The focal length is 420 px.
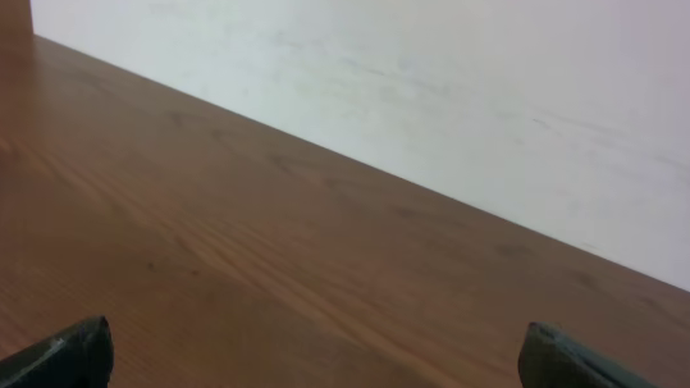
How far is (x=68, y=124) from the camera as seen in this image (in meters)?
0.537

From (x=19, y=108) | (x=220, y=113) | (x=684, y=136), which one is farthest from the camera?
(x=220, y=113)

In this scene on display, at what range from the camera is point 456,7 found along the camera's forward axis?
53.3 cm

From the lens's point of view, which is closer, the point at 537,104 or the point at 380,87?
the point at 537,104

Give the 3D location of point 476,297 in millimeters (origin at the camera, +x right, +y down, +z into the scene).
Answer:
(131, 104, 422)

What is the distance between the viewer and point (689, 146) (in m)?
0.487

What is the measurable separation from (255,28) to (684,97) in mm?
559

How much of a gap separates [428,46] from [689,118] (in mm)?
300

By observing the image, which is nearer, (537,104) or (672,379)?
(672,379)

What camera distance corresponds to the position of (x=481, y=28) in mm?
529

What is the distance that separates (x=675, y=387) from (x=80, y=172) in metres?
0.621

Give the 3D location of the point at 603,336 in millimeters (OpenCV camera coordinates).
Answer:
(251, 138, 416)

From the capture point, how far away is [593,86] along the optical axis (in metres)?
0.504

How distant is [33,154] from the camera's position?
0.454 metres

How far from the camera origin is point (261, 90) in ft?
2.222

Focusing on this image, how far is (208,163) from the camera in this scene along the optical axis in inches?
20.98

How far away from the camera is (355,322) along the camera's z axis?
35.0 cm

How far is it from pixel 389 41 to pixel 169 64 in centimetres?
41.6

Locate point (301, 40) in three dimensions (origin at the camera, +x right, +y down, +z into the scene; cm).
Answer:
(-6.6, -23.1, 62.4)

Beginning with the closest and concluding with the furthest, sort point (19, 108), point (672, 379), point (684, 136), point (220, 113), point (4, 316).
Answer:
point (4, 316)
point (672, 379)
point (684, 136)
point (19, 108)
point (220, 113)

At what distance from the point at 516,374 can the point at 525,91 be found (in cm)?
34.3

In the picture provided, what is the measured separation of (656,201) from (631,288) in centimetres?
10.7
